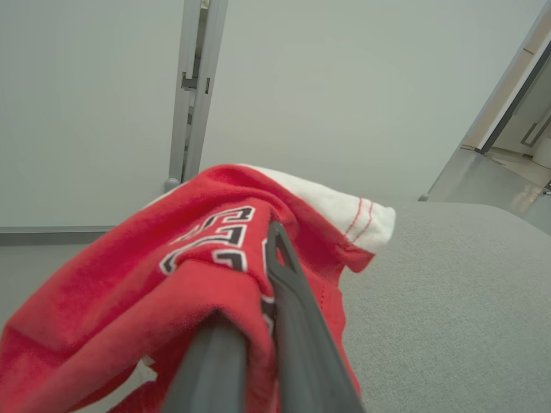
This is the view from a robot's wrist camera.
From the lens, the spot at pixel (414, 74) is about 86.3cm away.
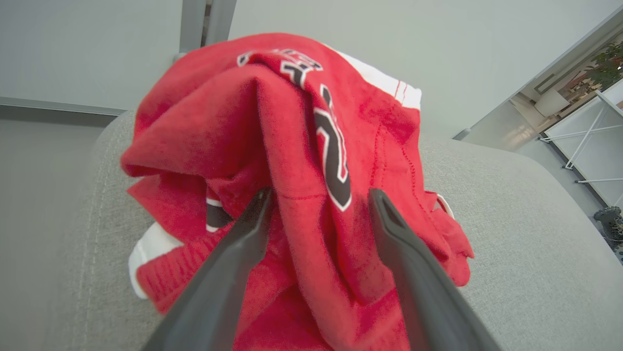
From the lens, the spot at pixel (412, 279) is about 6.7cm away.
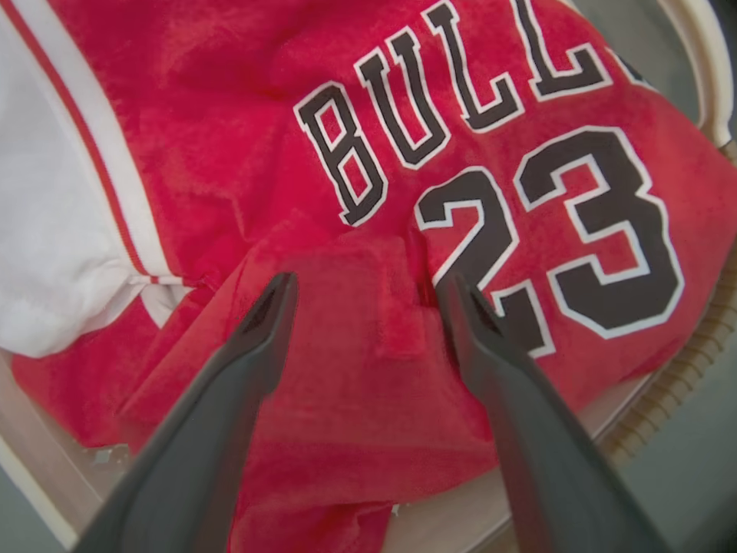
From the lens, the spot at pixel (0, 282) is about 12.8cm away.
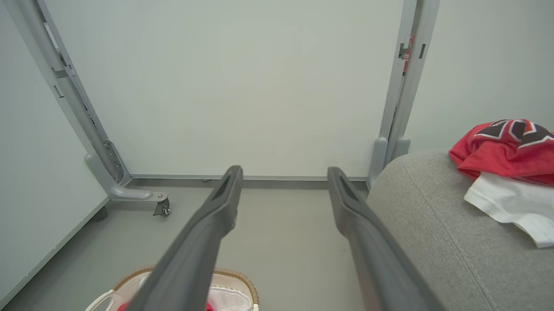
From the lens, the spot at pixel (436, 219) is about 28.4cm away.
